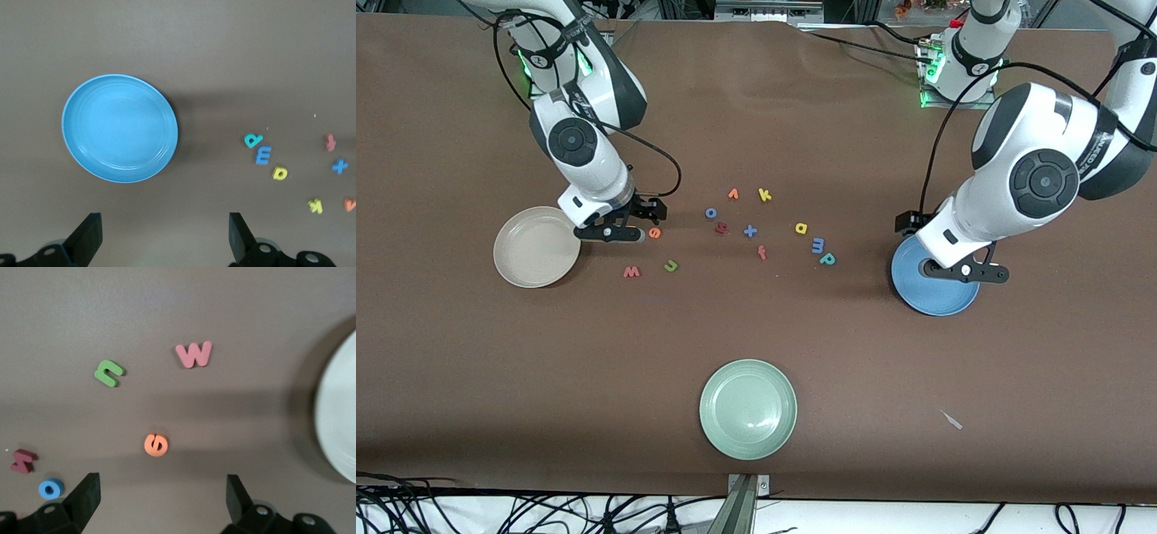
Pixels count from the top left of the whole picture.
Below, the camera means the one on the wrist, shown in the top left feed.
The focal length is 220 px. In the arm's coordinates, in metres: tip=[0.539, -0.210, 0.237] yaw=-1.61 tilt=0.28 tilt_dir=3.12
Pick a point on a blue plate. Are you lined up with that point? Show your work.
Blue plate: at (120, 128)
Where the gripper would land: (172, 125)
Offset right in the picture ≈ -0.095 m
Offset up in the picture ≈ -0.009 m
Picture right, in the arm's axes = (cos(yaw), sin(yaw)) = (cos(-1.61), sin(-1.61)) = (-0.039, -0.999)
Picture up, in the arm's axes = (-sin(yaw), cos(yaw)) = (0.999, -0.039)
Move = offset right · picture right + offset up · picture up = -0.095 · (-0.039, -0.999) + (-0.009) · (0.999, -0.039) = (-0.005, 0.095) m
Target = tip + move = (0.539, -0.210) + (-0.005, 0.095) = (0.534, -0.115) m
Length of the move = √((-0.005)² + 0.095²) = 0.095 m
Lined up (within 0.02 m)? 0.095 ≥ 0.02, so no
